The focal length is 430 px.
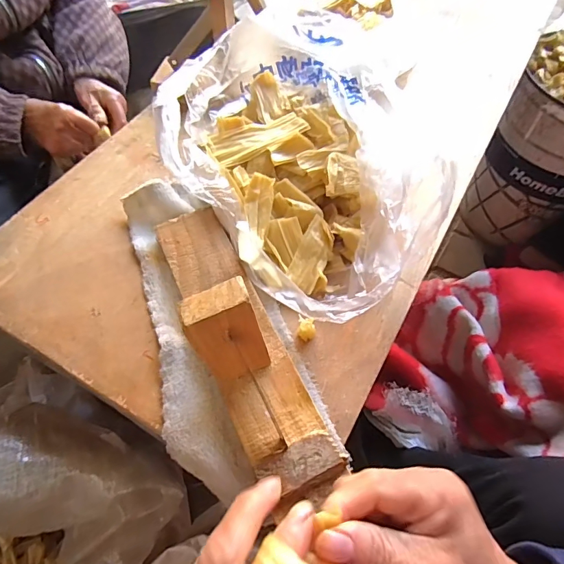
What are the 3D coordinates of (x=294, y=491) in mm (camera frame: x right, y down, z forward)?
(8, 135, 274)

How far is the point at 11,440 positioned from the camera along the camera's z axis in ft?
1.226

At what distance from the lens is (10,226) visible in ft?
1.435

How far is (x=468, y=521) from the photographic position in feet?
0.710

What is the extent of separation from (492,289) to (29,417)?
695 mm

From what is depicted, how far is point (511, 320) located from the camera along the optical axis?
680mm

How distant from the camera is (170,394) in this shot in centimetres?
33.6

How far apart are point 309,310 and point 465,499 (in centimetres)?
16.8

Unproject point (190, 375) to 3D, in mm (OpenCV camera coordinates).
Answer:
(-74, 76, 346)

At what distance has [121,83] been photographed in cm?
70.1

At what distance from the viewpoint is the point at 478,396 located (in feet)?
2.298

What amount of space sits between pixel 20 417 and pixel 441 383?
2.017 feet

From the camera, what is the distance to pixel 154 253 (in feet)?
1.337

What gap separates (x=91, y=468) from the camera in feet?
1.214

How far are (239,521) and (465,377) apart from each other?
0.616m

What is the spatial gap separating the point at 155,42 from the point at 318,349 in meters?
0.671

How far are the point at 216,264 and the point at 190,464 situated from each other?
164 millimetres

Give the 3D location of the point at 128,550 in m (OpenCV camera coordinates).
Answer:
(-0.139, 0.244, 0.388)

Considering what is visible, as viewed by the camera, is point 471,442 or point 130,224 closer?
point 130,224

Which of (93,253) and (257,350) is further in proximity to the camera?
(93,253)

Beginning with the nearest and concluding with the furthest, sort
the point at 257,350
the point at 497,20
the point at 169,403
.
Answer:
the point at 257,350 → the point at 169,403 → the point at 497,20

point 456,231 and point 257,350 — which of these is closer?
point 257,350

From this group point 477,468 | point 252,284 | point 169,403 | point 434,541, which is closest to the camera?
point 434,541
